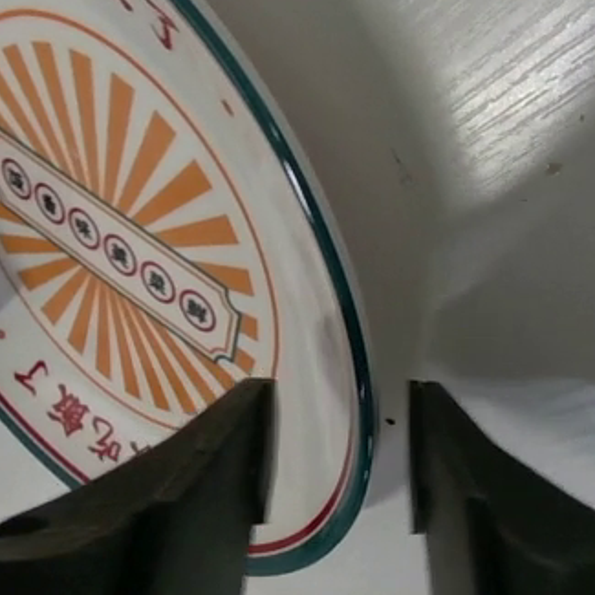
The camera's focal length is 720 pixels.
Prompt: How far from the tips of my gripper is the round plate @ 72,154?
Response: about 9.8 centimetres

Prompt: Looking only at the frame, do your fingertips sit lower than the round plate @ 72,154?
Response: yes

